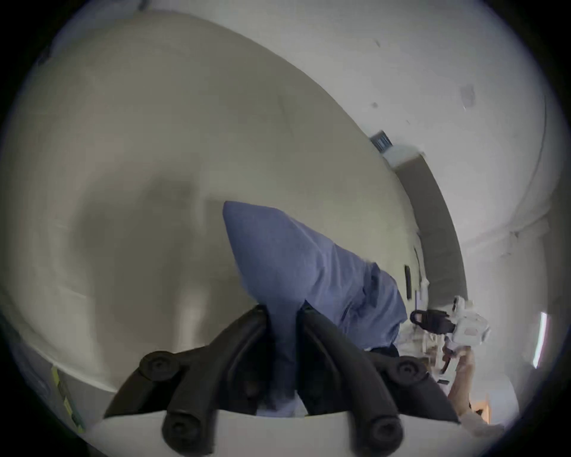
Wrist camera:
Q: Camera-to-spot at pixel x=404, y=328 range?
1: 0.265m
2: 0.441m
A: 2
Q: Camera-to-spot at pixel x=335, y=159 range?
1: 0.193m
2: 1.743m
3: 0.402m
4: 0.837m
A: 3
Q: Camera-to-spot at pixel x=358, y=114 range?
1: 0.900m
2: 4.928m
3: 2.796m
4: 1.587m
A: 1
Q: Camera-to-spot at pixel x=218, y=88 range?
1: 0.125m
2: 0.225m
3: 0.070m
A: 2
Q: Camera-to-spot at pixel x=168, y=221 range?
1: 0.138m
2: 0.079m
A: 1
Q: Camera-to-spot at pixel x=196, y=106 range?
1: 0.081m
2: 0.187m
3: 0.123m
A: 2
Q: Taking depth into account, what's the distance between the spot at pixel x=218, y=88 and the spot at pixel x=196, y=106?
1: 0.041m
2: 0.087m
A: 2
